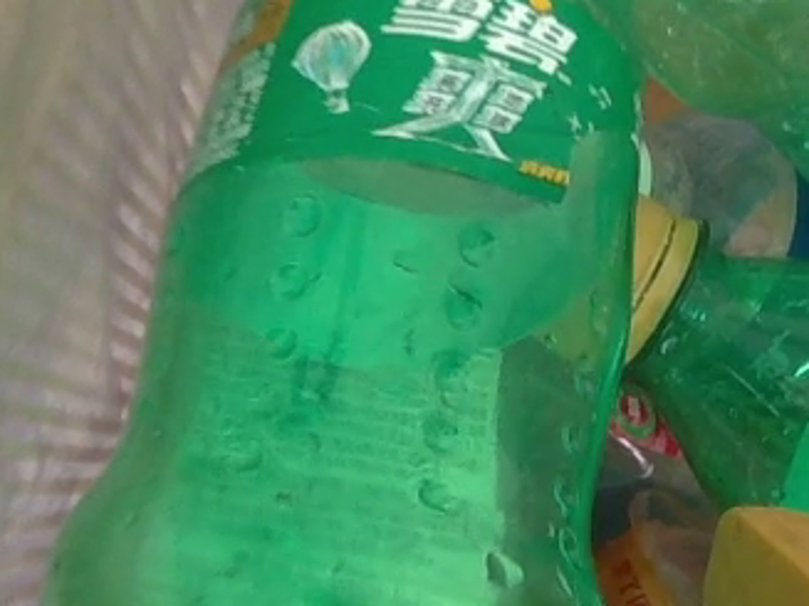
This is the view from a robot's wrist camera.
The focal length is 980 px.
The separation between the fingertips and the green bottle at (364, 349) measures 2.4 cm.
